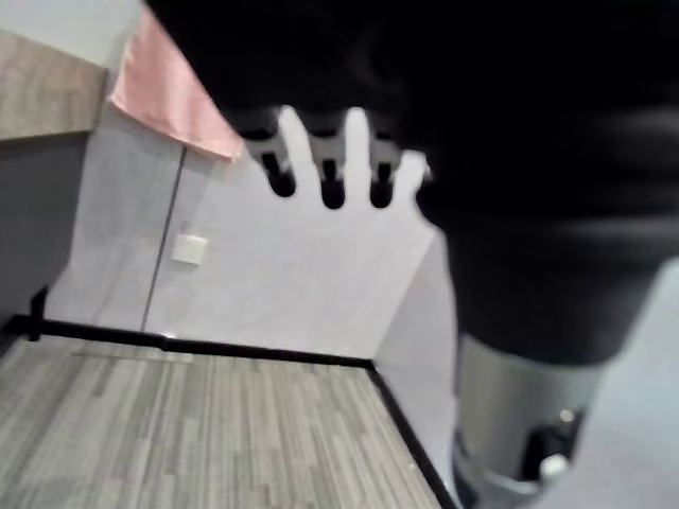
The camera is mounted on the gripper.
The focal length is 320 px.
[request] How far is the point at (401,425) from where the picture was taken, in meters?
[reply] Around 1.173 meters.
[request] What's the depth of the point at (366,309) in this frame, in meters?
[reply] Maybe 1.292 meters.
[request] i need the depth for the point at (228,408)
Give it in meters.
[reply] Roughly 0.954 meters.
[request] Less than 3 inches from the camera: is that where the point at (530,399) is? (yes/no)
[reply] Yes
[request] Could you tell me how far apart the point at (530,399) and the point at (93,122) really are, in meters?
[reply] It's about 1.004 meters.
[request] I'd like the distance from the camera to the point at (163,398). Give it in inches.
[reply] Looks like 35.3 inches.
